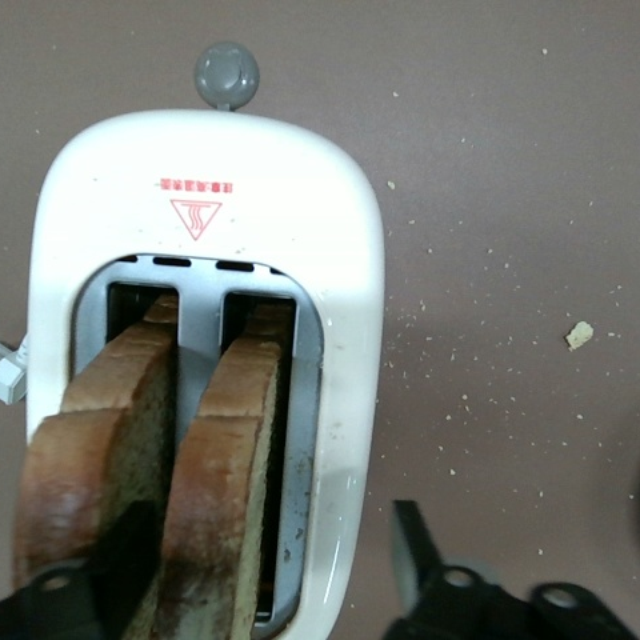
[request] Under 4 cm from my fingertips to the toasted slice at <215, 512>? True or false?
[reply] False
